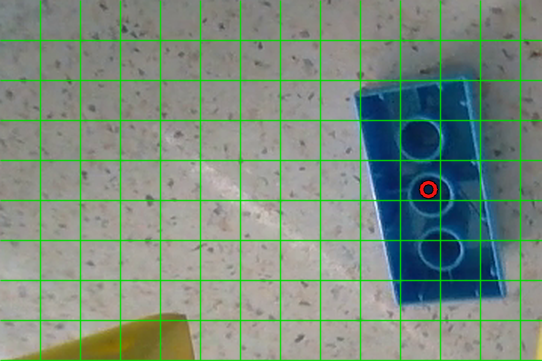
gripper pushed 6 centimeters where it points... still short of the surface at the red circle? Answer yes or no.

yes

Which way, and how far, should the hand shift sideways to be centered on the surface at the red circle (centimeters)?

1.9 centimeters right

